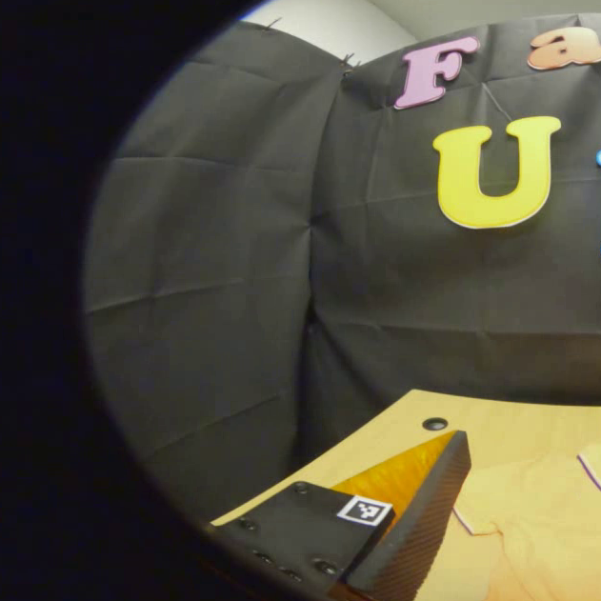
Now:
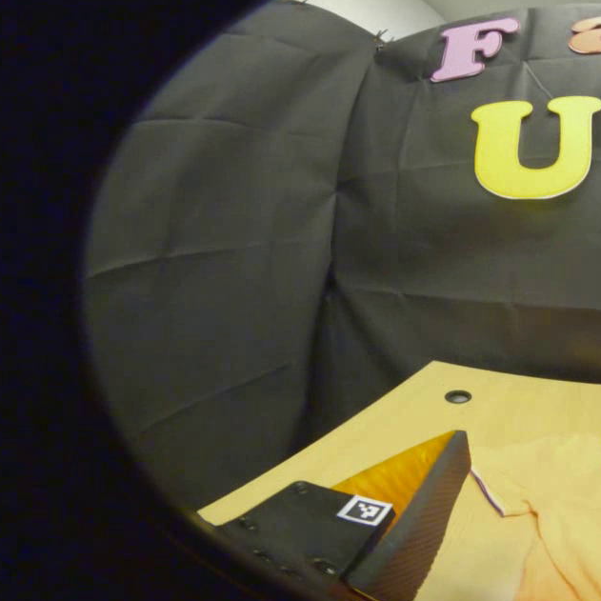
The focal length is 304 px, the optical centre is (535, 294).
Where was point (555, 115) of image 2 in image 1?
[514, 139]
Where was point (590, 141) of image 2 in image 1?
[548, 164]
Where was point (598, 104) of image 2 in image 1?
[556, 123]
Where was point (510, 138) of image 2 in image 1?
[470, 166]
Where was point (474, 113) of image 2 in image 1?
[436, 141]
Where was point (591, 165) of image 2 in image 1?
[552, 188]
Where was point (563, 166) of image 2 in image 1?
[523, 191]
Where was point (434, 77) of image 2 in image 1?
[397, 104]
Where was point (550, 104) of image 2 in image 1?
[509, 127]
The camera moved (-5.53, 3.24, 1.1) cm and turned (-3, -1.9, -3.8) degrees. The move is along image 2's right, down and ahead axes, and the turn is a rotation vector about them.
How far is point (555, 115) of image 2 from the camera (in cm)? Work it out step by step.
In image 1: (514, 139)
Lens distortion: too large to triangulate
Depth: about 71.0 cm
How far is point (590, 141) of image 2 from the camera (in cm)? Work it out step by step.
In image 1: (548, 164)
Lens distortion: too large to triangulate
Depth: about 69.2 cm
